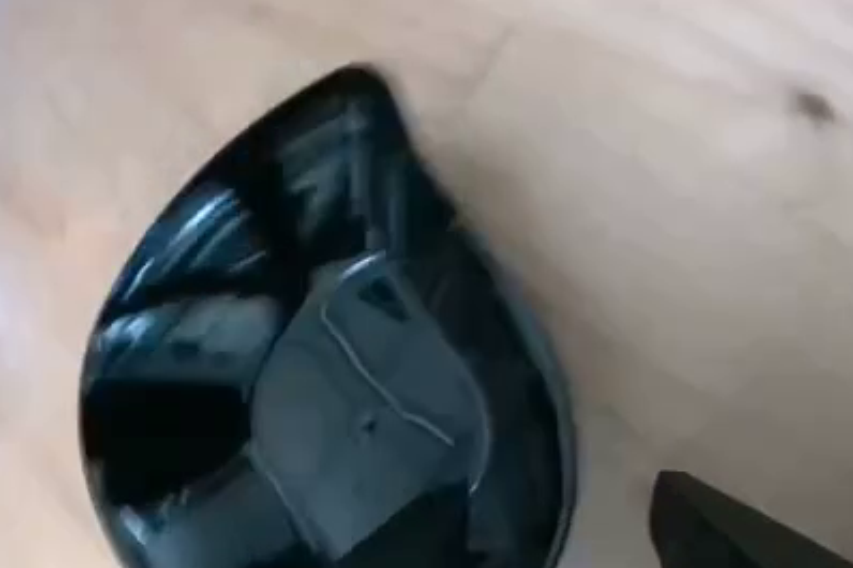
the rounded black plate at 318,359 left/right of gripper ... Left
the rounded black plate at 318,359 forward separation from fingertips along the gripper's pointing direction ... 1.3 centimeters
